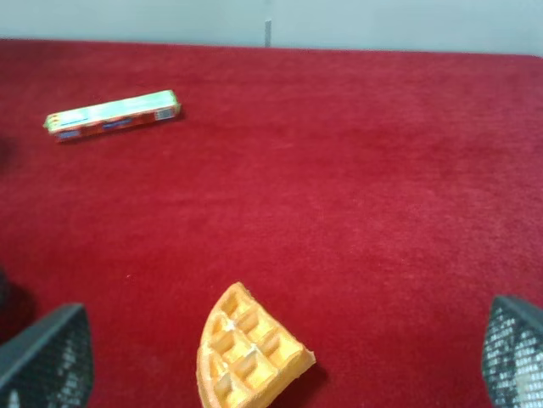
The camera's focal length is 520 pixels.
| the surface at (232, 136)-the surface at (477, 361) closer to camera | The surface at (477, 361) |
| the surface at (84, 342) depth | 10.6 cm |
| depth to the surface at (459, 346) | 40.3 cm |
